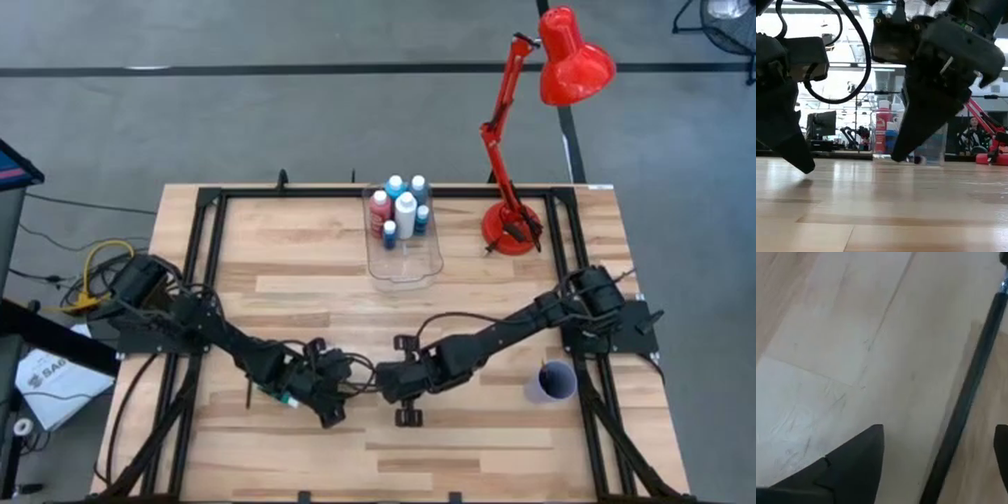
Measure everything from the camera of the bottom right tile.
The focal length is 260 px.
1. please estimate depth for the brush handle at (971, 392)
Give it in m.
Approx. 0.123m.
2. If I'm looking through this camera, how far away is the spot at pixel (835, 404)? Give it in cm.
Approx. 12.3cm.
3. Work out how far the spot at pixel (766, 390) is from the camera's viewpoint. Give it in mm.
Approx. 125mm.
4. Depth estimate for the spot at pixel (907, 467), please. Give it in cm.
Approx. 11.3cm.
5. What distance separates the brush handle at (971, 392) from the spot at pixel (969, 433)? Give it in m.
Approx. 0.020m.
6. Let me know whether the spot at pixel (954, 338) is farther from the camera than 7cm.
Yep.
